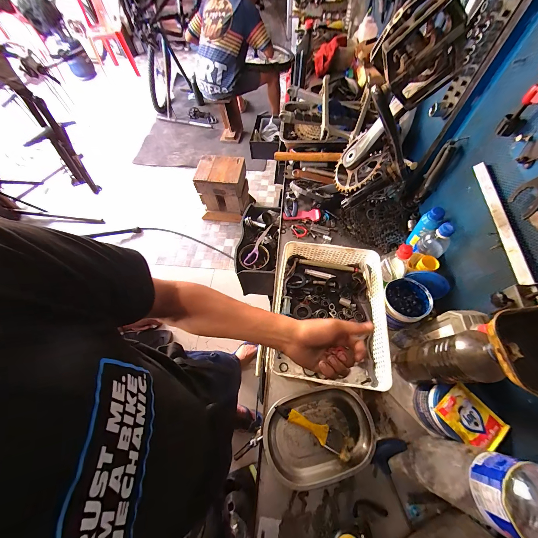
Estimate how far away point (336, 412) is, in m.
0.461
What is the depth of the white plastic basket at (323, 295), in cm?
57.7
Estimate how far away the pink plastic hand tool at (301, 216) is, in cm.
75.8
